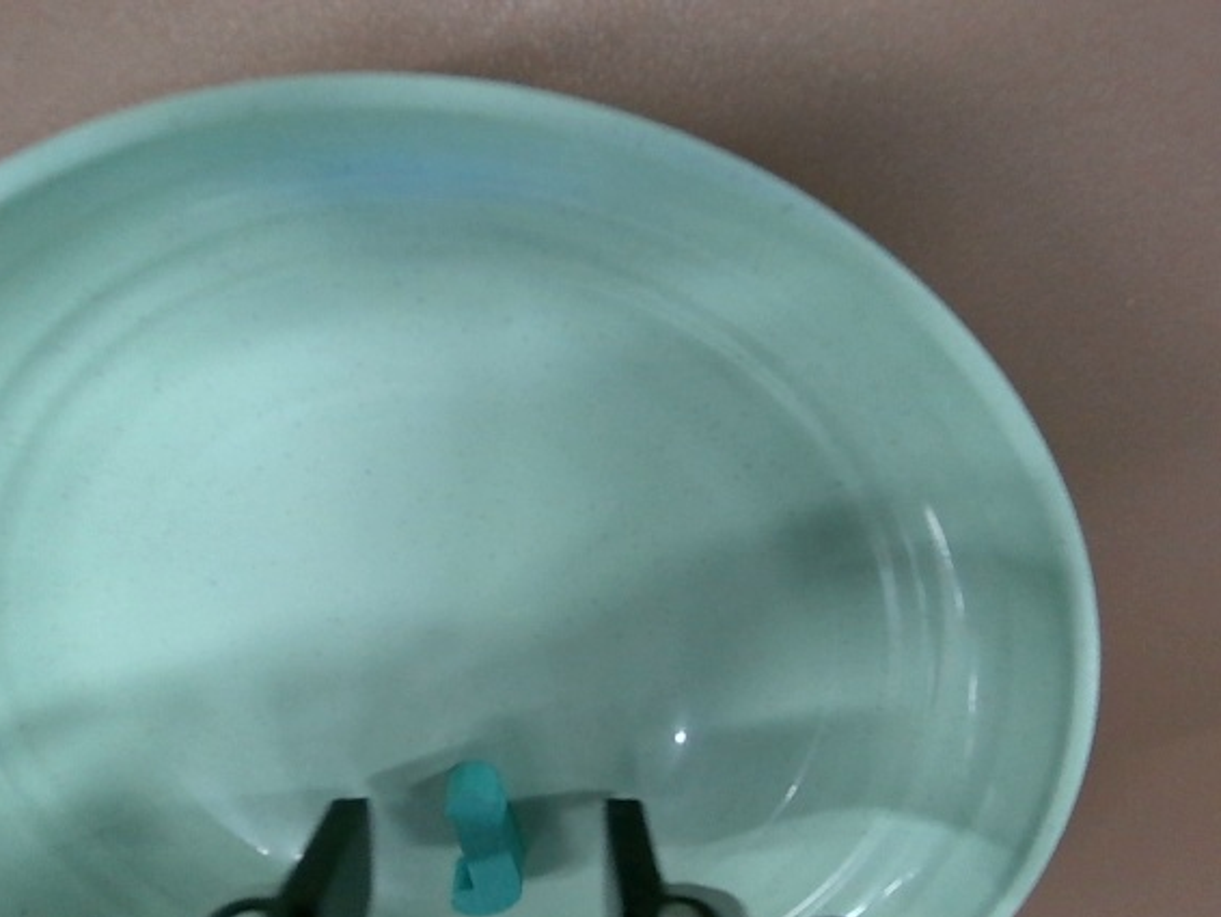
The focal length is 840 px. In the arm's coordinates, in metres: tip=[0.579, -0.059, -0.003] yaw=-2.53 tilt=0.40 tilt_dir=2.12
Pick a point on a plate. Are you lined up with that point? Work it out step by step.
Plate: pixel (326, 436)
Going straight down, the gripper lands at: (484, 843)
Error right in the picture: about -0.019 m
Error up in the picture: about 0.086 m
Picture right, in the arm's axes = (cos(yaw), sin(yaw)) = (cos(-2.53), sin(-2.53)) = (-0.819, -0.574)
Picture up, in the arm's axes = (-sin(yaw), cos(yaw)) = (0.574, -0.819)
Move = error right * picture right + error up * picture up = -0.019 * (-0.819, -0.574) + 0.086 * (0.574, -0.819) = (0.065, -0.060) m
Target = tip + move = (0.579, -0.059) + (0.065, -0.060) = (0.644, -0.119) m
Length of the move = sqrt(0.065^2 + (-0.060)^2) = 0.088 m
Lined up (within 0.02 m)? 0.088 >= 0.02, so no
